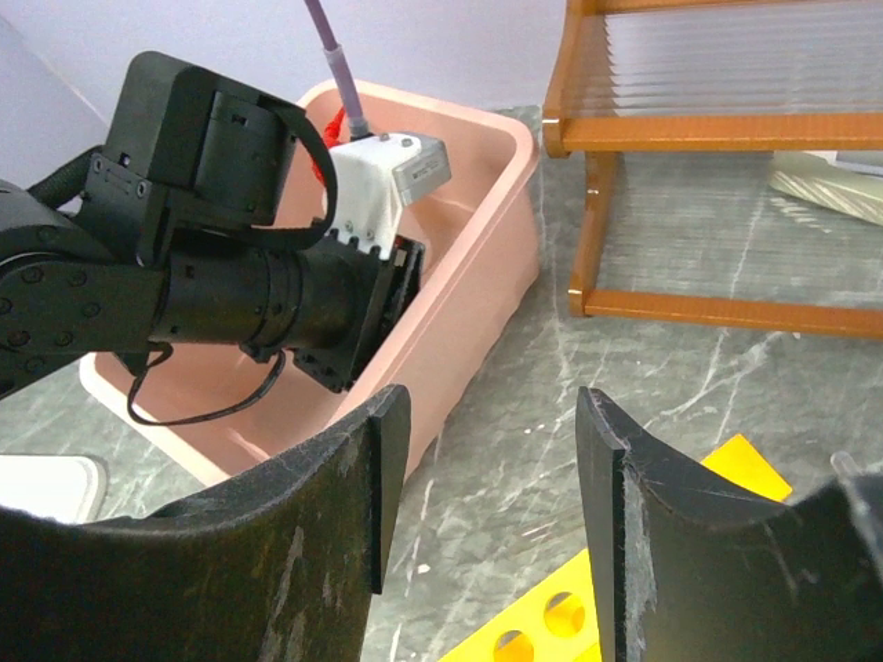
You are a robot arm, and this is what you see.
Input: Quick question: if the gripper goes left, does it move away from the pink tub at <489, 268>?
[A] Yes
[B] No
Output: B
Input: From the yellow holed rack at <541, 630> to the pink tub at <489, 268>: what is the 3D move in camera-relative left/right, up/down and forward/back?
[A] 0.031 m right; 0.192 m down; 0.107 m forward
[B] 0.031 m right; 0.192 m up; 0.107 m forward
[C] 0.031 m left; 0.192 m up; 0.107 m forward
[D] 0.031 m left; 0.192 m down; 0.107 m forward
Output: C
